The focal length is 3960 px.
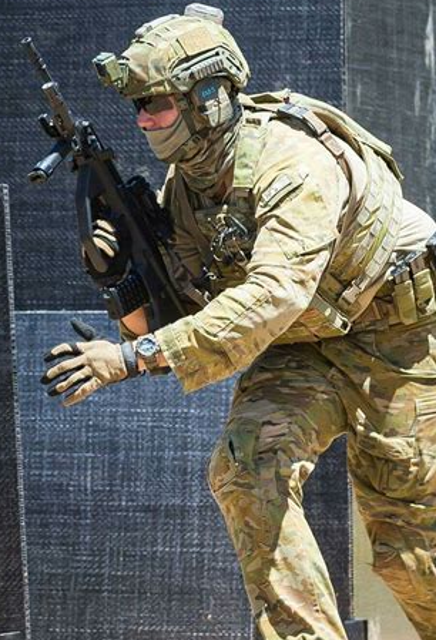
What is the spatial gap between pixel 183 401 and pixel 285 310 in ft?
11.5

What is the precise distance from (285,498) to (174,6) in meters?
3.80

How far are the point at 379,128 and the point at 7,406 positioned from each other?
2240 mm

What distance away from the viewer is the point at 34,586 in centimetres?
1297

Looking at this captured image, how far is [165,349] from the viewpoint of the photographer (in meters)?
9.42

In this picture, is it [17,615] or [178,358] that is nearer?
[178,358]

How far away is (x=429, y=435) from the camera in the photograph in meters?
10.8

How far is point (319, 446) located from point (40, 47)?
3.48 metres

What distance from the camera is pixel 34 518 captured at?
13050mm

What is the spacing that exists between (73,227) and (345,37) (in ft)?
3.74

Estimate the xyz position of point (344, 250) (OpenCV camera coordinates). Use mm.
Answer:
(334, -185, 10491)

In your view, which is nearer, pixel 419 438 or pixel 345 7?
pixel 419 438

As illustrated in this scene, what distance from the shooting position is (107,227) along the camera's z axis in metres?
10.8

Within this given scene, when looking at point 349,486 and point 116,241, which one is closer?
point 116,241

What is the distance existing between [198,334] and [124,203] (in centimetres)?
136

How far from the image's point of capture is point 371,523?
11002mm

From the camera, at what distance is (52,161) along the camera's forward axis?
34.1 feet

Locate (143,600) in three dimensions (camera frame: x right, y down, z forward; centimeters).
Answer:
(-24, 91, 1284)

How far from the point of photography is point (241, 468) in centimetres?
1001

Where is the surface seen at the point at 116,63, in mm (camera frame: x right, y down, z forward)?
(-262, -659, 10193)

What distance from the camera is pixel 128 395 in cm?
1313
